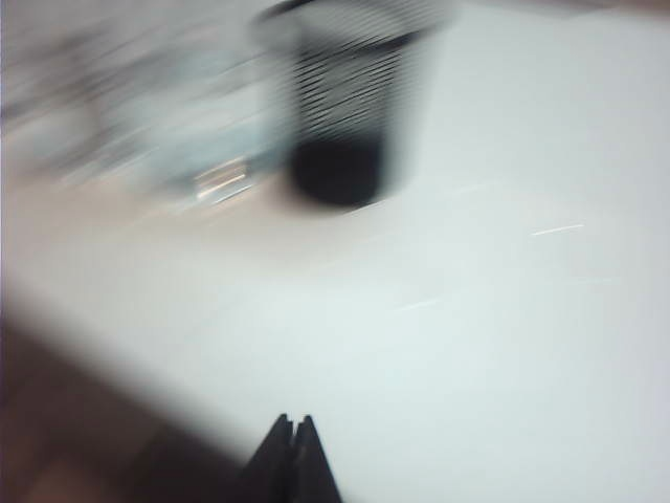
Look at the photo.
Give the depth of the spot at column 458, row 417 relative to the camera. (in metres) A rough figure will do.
0.21 metres
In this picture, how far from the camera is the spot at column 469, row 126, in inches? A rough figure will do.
15 inches
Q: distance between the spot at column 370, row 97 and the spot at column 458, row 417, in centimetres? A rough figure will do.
17 centimetres
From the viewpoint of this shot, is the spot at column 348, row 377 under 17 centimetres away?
no
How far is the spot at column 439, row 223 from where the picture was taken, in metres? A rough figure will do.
0.30 metres
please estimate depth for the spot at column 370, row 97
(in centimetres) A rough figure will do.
26 centimetres
